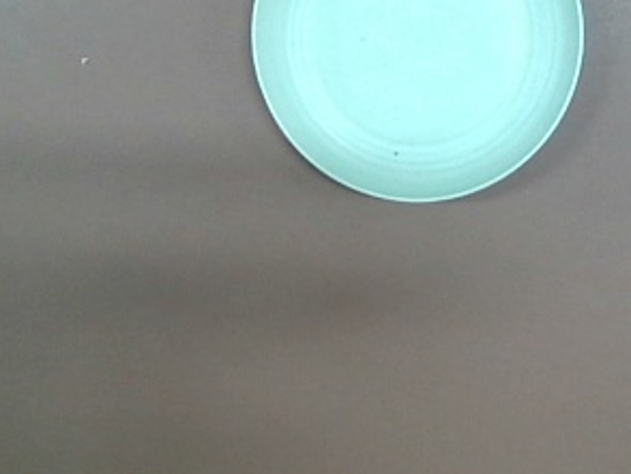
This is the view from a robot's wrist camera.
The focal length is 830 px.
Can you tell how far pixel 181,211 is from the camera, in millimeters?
Looks like 631 millimeters.

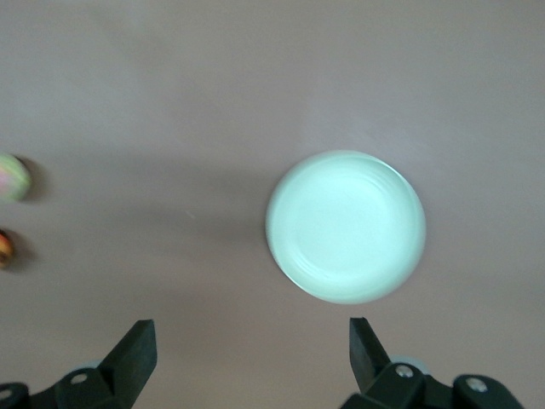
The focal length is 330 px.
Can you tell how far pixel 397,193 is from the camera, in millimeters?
Looks like 484 millimeters.

